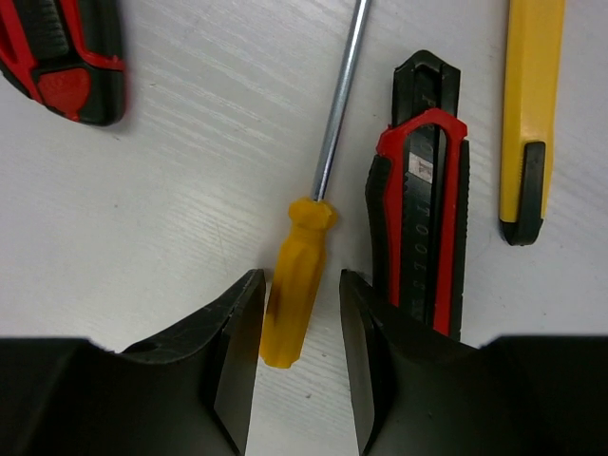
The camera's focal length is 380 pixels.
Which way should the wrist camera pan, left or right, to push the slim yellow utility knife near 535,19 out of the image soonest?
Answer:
Left
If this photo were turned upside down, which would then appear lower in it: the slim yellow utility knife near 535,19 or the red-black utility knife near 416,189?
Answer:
The slim yellow utility knife
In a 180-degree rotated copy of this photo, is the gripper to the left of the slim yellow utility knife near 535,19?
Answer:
No
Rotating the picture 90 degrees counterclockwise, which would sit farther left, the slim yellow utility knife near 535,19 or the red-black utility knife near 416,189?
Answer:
The slim yellow utility knife
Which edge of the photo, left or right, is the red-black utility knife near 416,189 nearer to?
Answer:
Right
